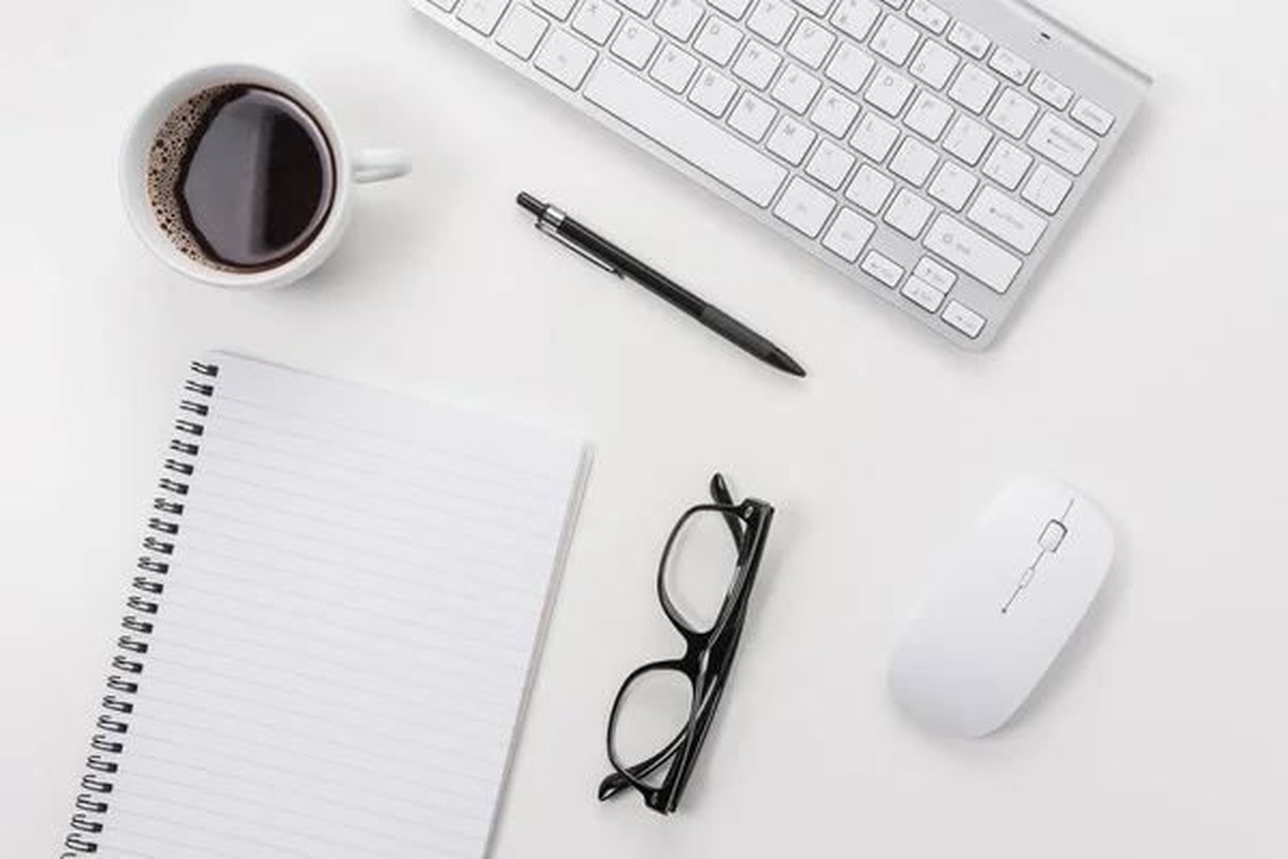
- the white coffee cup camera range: 68.0 centimetres
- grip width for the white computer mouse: 5.7 centimetres
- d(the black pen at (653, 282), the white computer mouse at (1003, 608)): 19.7 centimetres
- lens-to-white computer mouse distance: 71.8 centimetres
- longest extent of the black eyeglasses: 14.3 centimetres
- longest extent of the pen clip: 4.1 centimetres
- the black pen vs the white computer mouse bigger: the black pen
